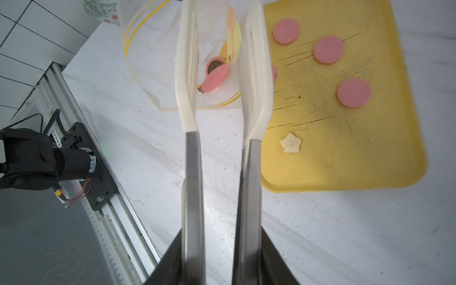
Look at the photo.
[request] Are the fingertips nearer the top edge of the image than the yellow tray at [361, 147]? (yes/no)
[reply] No
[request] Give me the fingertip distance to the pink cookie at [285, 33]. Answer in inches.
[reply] Approximately 12.2 inches
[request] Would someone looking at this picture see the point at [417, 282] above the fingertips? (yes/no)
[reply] No
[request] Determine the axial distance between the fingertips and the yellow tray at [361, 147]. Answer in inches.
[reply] Approximately 5.7 inches
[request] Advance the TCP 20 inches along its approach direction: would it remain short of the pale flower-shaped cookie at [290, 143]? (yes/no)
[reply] No
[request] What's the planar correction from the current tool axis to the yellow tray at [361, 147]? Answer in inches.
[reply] 8.0 inches right / 0.9 inches down
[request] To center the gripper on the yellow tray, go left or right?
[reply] Right
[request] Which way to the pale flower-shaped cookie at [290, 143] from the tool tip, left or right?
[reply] Right
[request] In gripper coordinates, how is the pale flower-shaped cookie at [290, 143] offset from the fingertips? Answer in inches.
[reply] 4.2 inches right / 1.0 inches down / 6.5 inches forward
